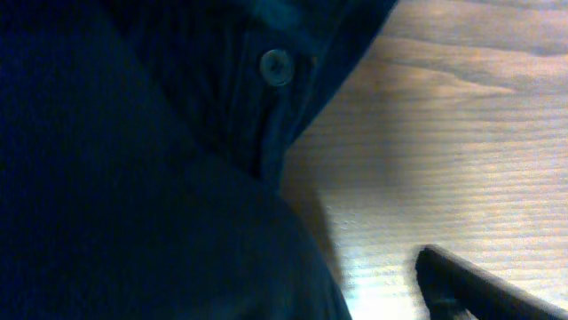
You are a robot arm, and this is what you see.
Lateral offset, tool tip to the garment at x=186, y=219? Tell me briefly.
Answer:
44 mm to the left, more or less.
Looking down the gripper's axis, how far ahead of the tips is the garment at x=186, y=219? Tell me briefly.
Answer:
34 mm in the pointing direction.
